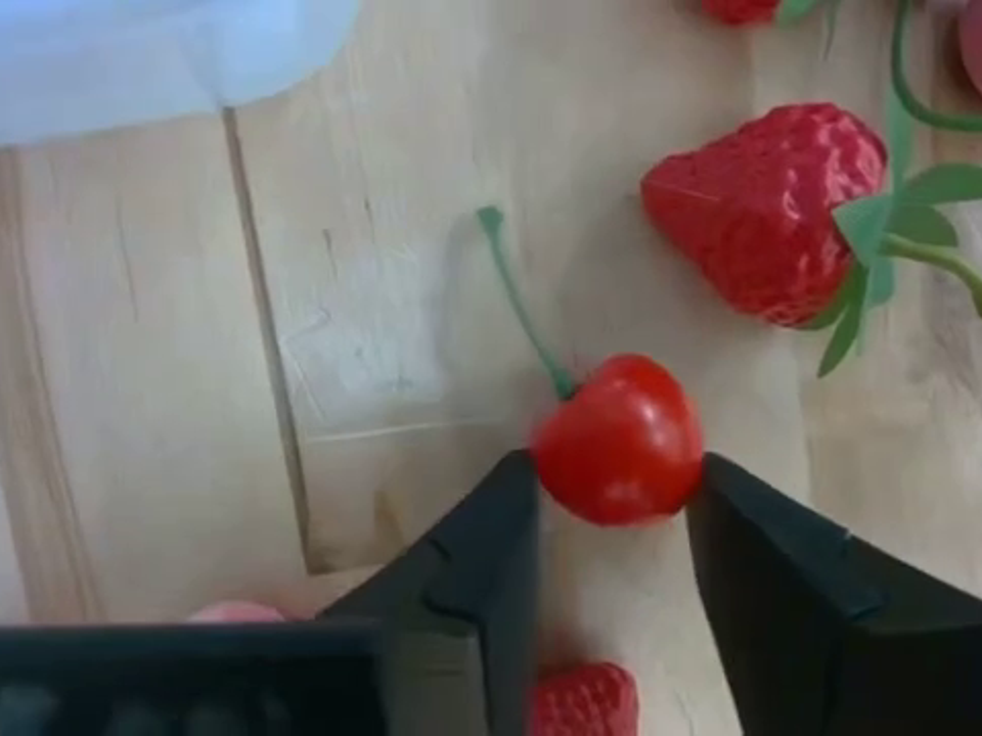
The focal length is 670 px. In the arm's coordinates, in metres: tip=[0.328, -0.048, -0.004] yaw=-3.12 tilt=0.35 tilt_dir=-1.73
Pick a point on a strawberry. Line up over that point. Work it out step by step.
Strawberry: pixel (586, 696)
Spot straight below the gripper: (631, 481)
Gap right in the picture ≈ -0.009 m
Gap up in the picture ≈ -0.032 m
Picture right, in the arm's axes = (cos(yaw), sin(yaw)) = (cos(-3.12), sin(-3.12)) = (-1.000, -0.022)
Picture up, in the arm's axes = (-sin(yaw), cos(yaw)) = (0.022, -1.000)
Move = gap right · picture right + gap up · picture up = -0.009 · (-1.000, -0.022) + (-0.032) · (0.022, -1.000) = (0.008, 0.032) m
New position = tip + move = (0.328, -0.048) + (0.008, 0.032) = (0.336, -0.016) m
Distance to move = √(0.008² + 0.032²) = 0.033 m
Lined up to begin with (within 0.02 m)? 0.033 ≥ 0.02, so no
